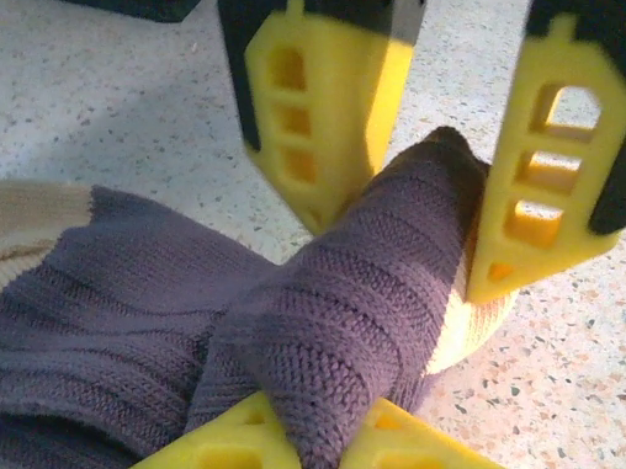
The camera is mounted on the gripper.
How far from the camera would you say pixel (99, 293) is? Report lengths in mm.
roughly 134 mm
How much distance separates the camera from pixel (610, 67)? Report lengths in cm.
roughly 7.4 cm
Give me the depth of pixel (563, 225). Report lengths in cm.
roughly 9.1 cm
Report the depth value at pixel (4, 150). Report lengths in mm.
roughly 177 mm
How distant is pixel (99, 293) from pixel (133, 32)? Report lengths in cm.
roughly 17.8 cm
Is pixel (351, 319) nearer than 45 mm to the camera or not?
no
